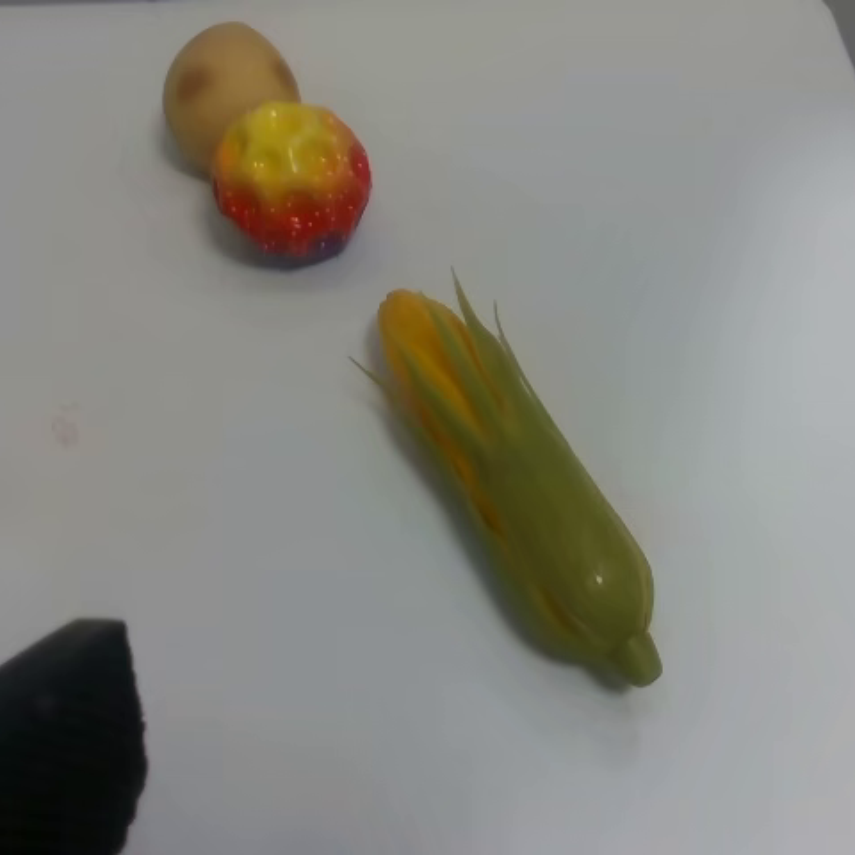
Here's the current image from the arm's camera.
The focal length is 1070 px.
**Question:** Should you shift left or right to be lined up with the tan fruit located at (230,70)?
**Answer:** left

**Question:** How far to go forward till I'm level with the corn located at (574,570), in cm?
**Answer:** 21.8

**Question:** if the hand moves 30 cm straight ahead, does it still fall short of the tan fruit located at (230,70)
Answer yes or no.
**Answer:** Yes

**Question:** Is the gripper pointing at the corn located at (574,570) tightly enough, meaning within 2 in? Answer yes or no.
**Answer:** No

